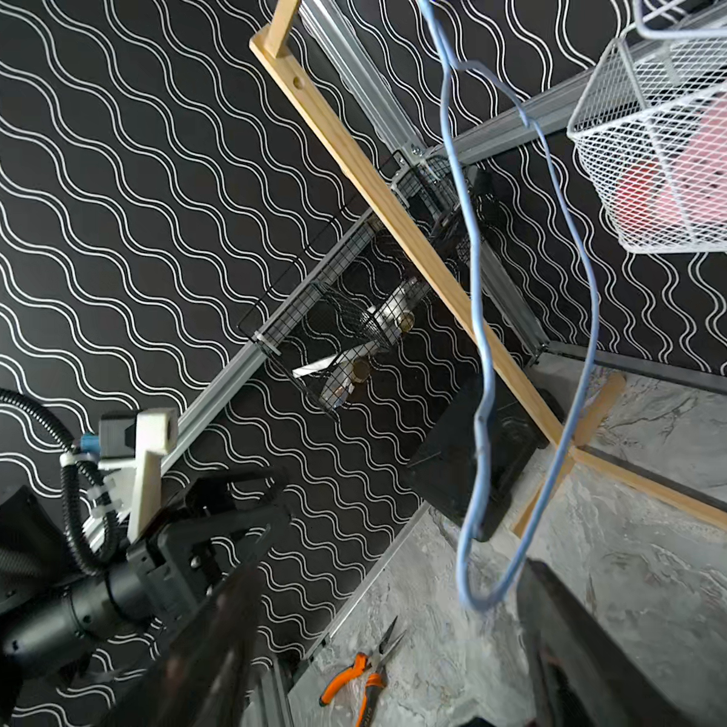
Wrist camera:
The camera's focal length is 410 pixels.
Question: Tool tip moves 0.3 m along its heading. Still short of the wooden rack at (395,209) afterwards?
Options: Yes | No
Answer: Yes

